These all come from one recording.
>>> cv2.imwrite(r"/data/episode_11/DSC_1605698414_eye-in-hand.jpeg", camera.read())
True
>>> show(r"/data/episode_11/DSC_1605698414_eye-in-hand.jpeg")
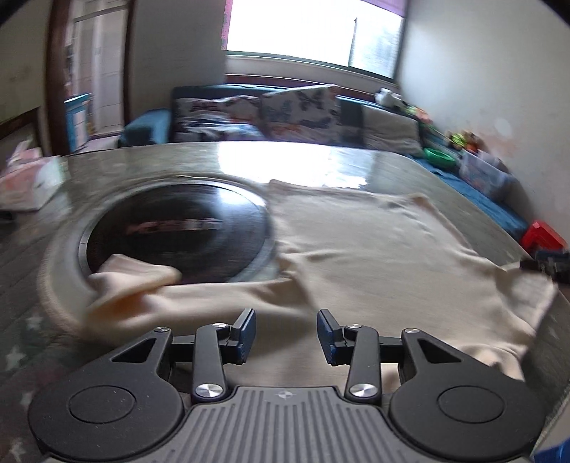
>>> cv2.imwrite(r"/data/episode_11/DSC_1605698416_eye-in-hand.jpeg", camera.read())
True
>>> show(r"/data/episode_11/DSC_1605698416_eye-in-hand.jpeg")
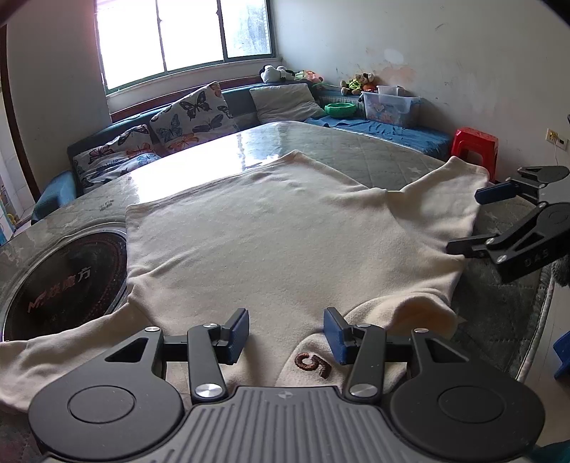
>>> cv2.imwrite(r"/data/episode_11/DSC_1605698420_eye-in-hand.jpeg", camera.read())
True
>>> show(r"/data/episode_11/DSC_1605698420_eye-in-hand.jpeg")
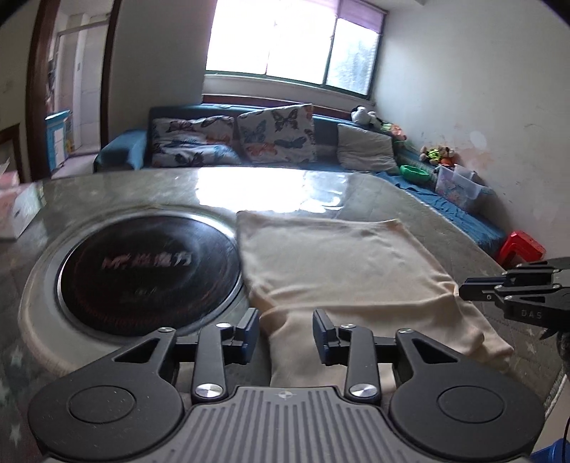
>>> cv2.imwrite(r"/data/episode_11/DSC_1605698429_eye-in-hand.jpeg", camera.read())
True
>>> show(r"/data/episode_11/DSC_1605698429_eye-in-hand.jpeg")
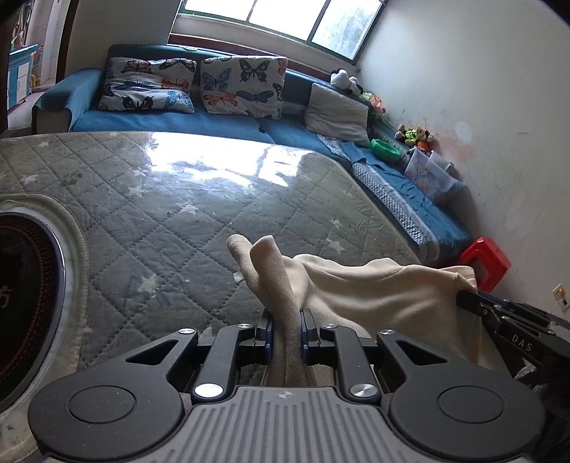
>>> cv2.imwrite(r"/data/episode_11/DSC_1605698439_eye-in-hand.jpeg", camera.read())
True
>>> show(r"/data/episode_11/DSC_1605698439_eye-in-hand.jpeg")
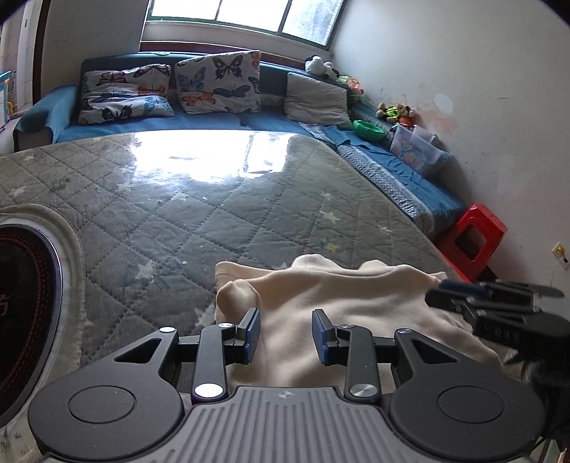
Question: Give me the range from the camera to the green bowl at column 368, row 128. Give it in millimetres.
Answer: 1797 millimetres

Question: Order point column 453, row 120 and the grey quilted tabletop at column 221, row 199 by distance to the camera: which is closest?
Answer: the grey quilted tabletop at column 221, row 199

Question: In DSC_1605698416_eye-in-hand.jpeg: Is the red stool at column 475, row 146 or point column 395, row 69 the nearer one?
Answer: the red stool at column 475, row 146

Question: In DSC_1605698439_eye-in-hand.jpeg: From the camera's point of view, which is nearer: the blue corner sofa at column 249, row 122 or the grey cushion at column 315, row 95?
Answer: the blue corner sofa

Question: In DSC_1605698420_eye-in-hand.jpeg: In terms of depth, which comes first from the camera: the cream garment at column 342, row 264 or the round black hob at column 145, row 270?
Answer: the round black hob

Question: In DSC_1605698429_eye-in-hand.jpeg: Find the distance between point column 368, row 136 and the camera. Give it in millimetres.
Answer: 2133 millimetres

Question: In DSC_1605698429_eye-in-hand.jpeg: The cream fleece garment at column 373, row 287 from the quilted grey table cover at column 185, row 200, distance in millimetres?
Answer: 233 millimetres

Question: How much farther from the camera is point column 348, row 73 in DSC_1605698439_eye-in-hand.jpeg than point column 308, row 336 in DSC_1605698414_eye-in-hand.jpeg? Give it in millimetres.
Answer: 2108 millimetres

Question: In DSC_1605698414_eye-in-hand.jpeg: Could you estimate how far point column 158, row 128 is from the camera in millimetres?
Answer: 1201 millimetres

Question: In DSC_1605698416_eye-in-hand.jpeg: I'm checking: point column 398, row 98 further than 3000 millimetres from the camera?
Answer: no

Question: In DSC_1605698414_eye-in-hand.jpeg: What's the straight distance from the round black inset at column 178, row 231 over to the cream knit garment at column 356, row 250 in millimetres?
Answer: 196 millimetres

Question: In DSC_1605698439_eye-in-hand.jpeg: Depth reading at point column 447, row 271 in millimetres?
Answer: 334 millimetres

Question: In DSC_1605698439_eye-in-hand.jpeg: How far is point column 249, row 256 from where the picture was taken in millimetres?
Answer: 248 millimetres

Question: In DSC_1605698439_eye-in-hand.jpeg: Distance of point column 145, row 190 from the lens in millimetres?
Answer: 277 millimetres

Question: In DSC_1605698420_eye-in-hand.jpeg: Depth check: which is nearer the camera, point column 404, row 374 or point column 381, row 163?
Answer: point column 404, row 374

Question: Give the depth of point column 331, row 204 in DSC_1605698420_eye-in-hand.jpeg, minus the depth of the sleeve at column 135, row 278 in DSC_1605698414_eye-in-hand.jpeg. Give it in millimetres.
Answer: 310 millimetres

